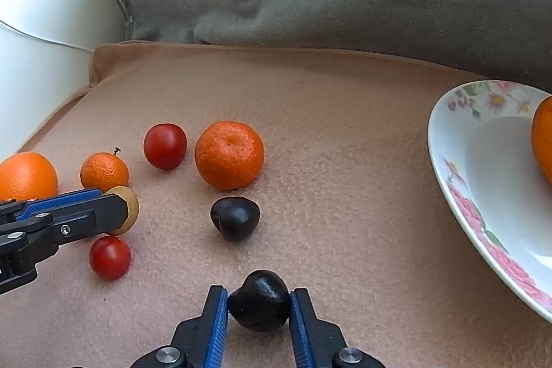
The peach cloth at pixel (359, 226) is the target. Which way does the dark round fruit at pixel (259, 303) have to move in the image to reach it, right or left? right
Tell me whether the dark round fruit at pixel (259, 303) needs to go down or up in the image to reach the peach cloth at pixel (359, 226). up
Given a 1 cm finger opening, is the dark round fruit at pixel (259, 303) too wide? Answer yes or no. yes
